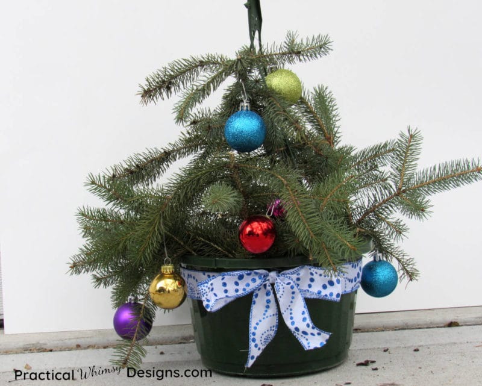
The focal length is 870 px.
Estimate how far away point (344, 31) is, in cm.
168.0
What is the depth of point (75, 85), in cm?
161.5
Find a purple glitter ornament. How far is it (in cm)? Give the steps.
Location: (131, 321)
Edges: (117, 309), (148, 333)
Apparent size = sqrt((148 - 117)**2 + (333 - 309)**2) = 39 px
Real size ~ 6.1 cm
Depth = focal length * real size / apparent size = 870 * 6.1 / 39 = 136.1 cm
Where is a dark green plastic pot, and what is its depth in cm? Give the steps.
Location: (284, 346)
Edges: (191, 314), (350, 342)
Apparent size = sqrt((350 - 191)**2 + (342 - 314)**2) = 161 px
Real size ~ 24.2 cm
Depth = focal length * real size / apparent size = 870 * 24.2 / 161 = 130.8 cm
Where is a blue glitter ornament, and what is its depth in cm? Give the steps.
Location: (244, 129)
Edges: (244, 102), (244, 151)
Apparent size = 151 - 102 = 49 px
Real size ~ 7.0 cm
Depth = focal length * real size / apparent size = 870 * 7.0 / 49 = 124.3 cm
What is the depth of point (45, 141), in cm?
161.1
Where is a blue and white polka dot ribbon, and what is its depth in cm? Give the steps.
Location: (266, 299)
Edges: (188, 295), (354, 290)
Apparent size = sqrt((354 - 188)**2 + (295 - 290)**2) = 166 px
Real size ~ 24.2 cm
Depth = focal length * real size / apparent size = 870 * 24.2 / 166 = 126.8 cm
